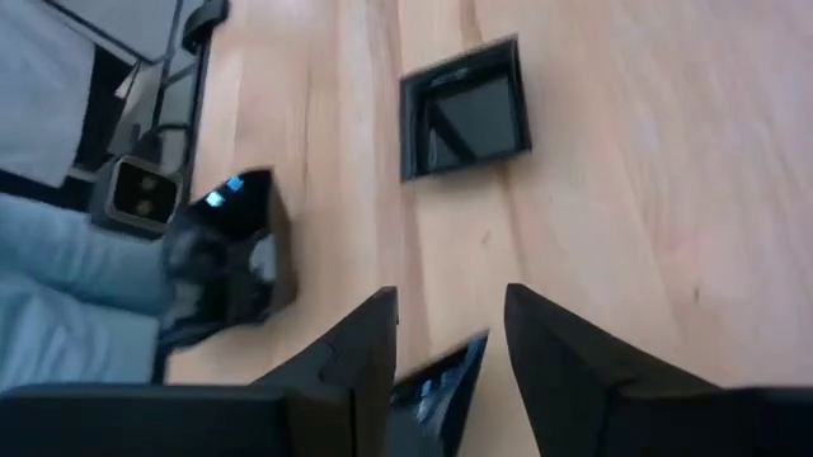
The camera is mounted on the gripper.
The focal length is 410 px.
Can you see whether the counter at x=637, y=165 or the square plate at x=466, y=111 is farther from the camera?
The square plate.
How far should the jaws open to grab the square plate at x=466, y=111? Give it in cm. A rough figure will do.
Approx. 6 cm.
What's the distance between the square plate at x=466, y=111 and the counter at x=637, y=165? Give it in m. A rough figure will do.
Approx. 0.08 m.
